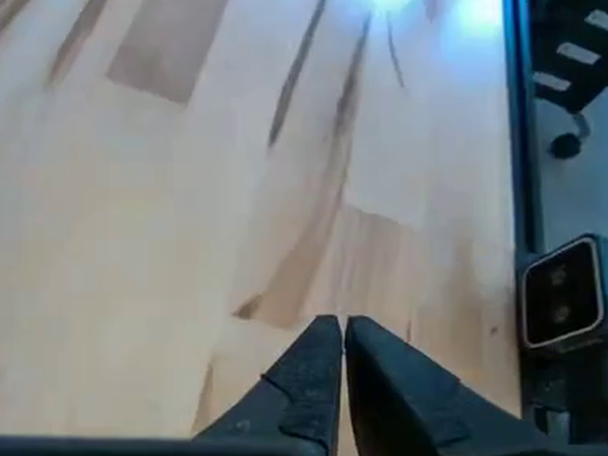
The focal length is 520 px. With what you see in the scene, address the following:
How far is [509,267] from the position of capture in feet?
0.943

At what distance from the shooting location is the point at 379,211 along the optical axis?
27.8 cm

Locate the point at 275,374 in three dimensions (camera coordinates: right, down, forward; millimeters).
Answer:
(-4, 22, 76)

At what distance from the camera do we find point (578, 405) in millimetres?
213

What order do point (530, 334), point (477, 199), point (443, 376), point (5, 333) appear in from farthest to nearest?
point (477, 199)
point (530, 334)
point (5, 333)
point (443, 376)

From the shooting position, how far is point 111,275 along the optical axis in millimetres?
214

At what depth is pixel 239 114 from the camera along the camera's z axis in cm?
28.0

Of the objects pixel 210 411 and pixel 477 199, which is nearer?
pixel 210 411

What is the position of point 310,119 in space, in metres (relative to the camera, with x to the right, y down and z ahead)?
(0.003, -0.061, 0.295)

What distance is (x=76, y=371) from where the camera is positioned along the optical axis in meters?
0.191

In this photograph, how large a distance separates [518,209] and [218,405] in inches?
8.30

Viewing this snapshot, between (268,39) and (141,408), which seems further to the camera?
(268,39)

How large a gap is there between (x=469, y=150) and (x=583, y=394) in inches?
6.33

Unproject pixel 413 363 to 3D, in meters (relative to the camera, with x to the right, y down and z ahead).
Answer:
(0.017, 0.021, 0.079)

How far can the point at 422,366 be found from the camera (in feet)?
0.258

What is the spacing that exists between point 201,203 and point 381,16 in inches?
8.08

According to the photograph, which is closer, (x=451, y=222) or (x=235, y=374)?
(x=235, y=374)

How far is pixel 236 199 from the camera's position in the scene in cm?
25.3

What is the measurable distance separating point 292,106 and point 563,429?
0.207 metres

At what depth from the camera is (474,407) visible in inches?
2.61

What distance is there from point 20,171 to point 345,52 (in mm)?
206

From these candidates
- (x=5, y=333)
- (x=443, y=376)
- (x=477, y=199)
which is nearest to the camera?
(x=443, y=376)

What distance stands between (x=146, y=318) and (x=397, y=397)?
0.533 ft
